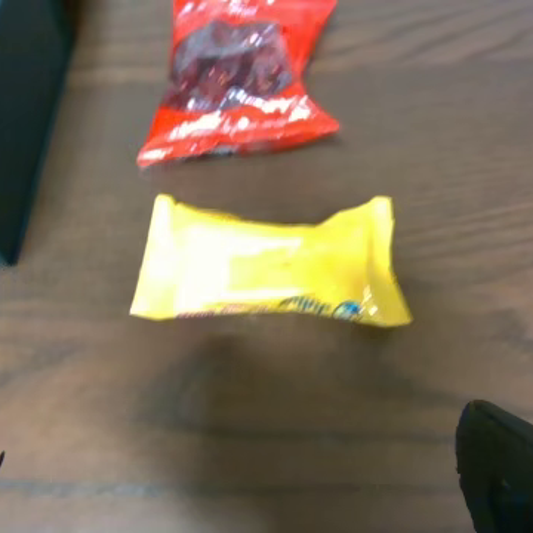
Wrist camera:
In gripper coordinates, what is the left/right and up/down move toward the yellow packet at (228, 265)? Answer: right 0.5 centimeters / down 2.4 centimeters
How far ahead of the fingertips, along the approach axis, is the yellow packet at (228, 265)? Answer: ~13.6 centimeters
